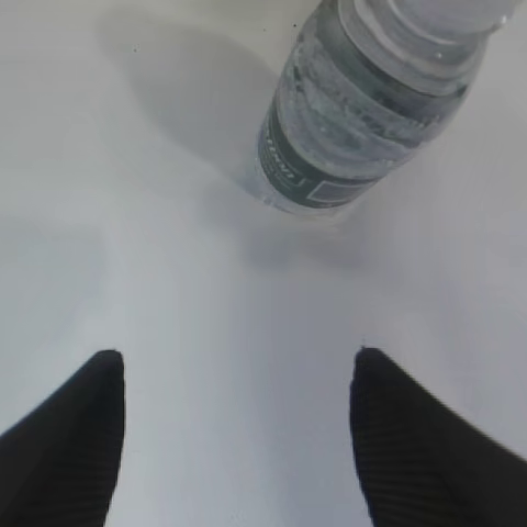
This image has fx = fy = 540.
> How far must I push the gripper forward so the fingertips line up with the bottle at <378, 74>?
about 0.053 metres
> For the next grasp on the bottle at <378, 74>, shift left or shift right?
right
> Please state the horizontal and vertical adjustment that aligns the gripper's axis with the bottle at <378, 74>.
0.038 metres to the right and 0.064 metres up
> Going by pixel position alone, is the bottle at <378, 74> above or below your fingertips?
above
